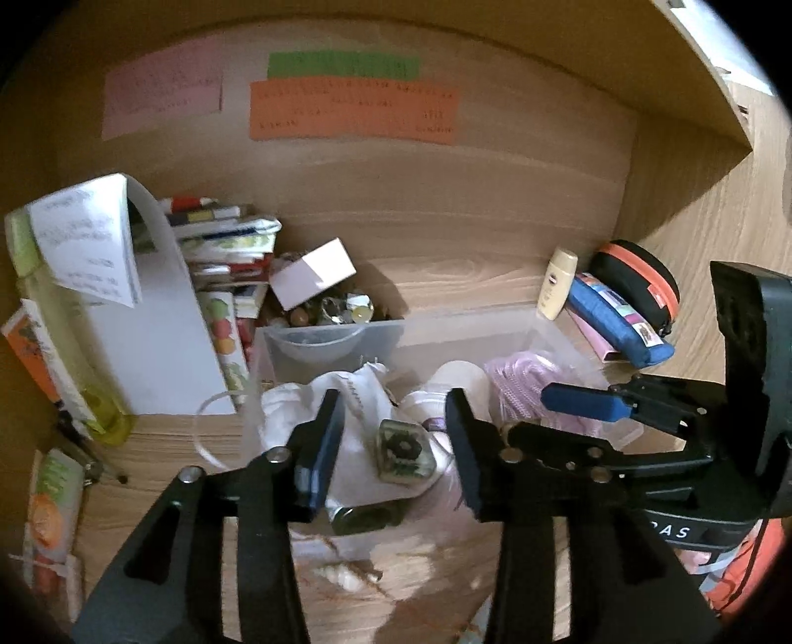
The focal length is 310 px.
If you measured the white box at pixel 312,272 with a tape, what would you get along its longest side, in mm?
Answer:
Approximately 72 mm.
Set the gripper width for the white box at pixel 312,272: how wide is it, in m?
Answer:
Approximately 0.035 m.
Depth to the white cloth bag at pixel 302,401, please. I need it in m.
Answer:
Close to 0.156 m.
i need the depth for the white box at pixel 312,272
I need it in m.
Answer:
That's 0.249 m.
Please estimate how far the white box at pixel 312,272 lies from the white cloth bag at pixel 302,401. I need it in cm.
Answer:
I get 12.7 cm.
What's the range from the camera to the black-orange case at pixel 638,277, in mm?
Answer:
307 mm or so.
